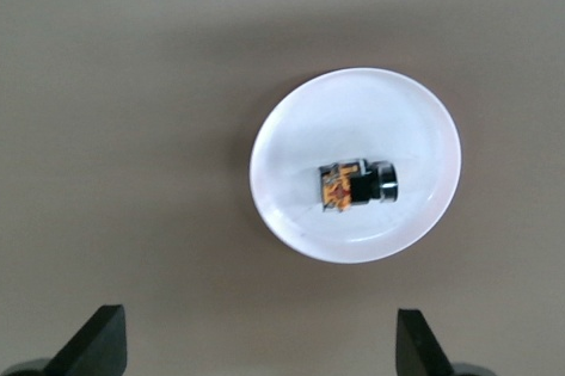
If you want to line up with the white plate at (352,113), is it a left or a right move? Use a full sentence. The white plate is positioned to the gripper's right.
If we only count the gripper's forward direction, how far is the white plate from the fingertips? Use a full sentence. Looking down the gripper's axis, the fingertips are behind the white plate by 9.8 inches.
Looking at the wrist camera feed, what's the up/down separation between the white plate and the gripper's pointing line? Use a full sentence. The gripper's vertical error to the white plate, expressed in its own frame, is 2.6 inches up.
